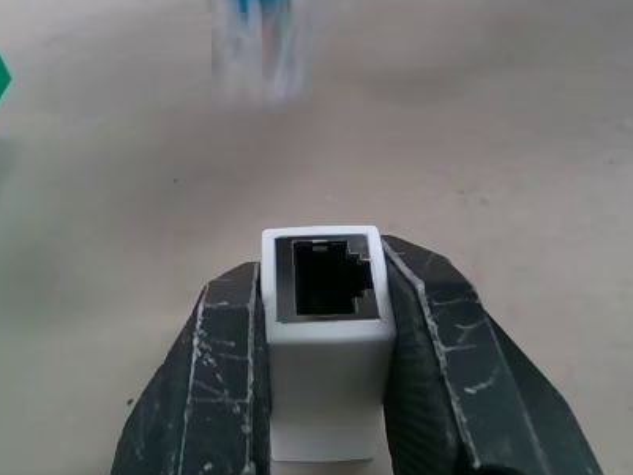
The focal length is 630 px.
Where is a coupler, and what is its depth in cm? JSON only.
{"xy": [325, 336], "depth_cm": 8.0}
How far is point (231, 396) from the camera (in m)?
0.065
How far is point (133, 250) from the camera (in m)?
0.129
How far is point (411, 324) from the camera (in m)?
0.076
